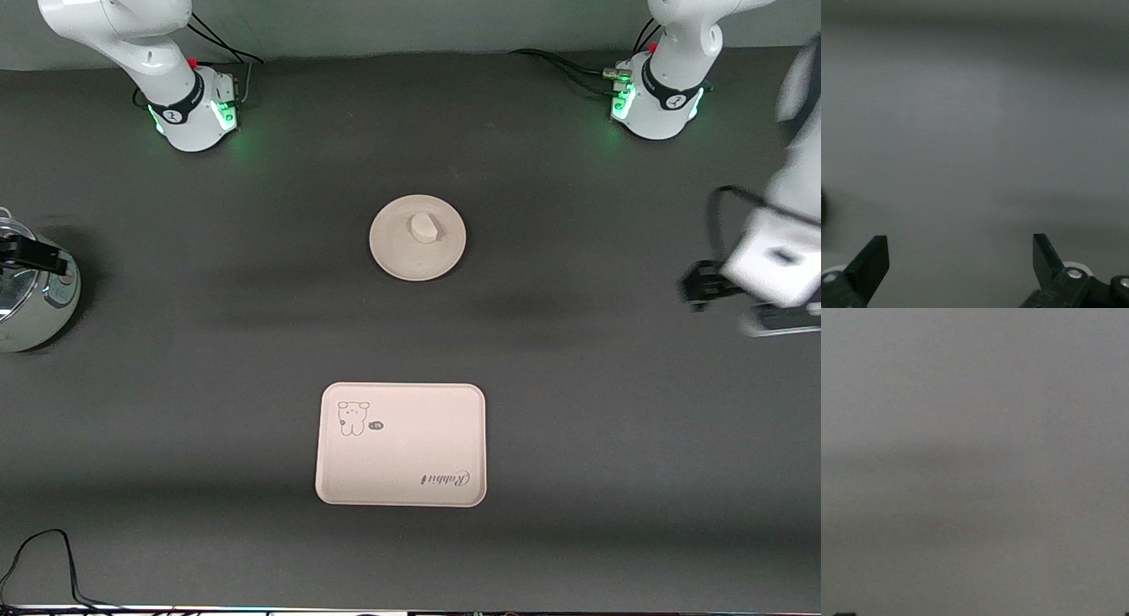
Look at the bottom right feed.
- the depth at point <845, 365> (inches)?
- roughly 20.9 in
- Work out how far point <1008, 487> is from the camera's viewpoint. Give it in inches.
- roughly 21.6 in
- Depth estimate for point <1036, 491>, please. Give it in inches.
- roughly 21.5 in
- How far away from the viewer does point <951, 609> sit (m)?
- roughly 0.614 m
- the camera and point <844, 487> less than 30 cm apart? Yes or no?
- no
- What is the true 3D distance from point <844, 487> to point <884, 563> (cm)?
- roughly 11.4 cm
